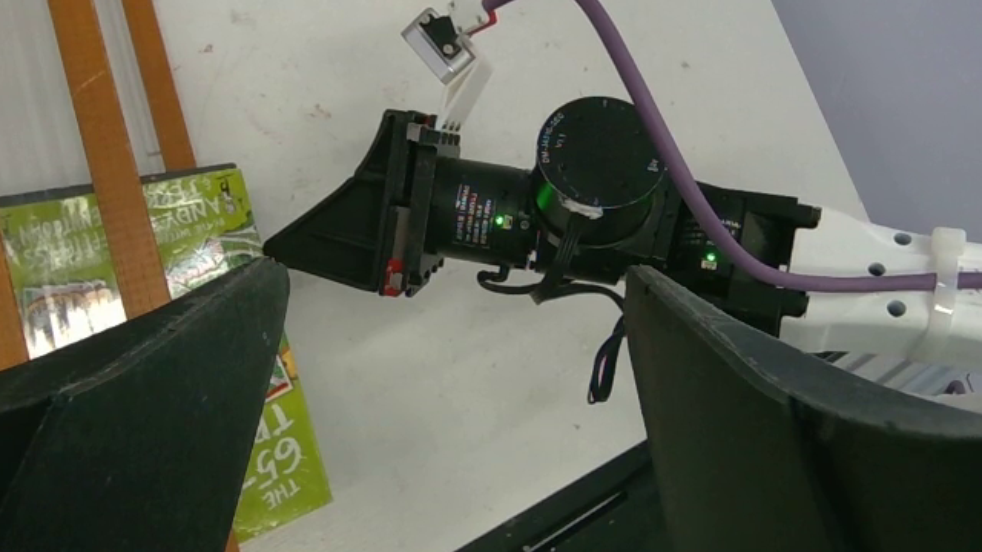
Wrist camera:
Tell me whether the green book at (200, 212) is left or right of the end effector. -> Should be left.
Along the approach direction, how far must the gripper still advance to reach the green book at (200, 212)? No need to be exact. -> Close to 0.15 m.
